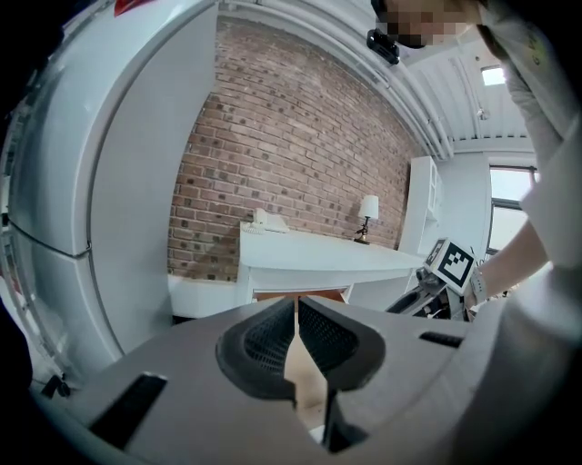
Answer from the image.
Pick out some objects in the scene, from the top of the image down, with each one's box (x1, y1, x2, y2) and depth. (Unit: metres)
1. white table lamp: [355, 195, 379, 244]; 0.938 m
2. white telephone: [241, 208, 290, 234]; 0.574 m

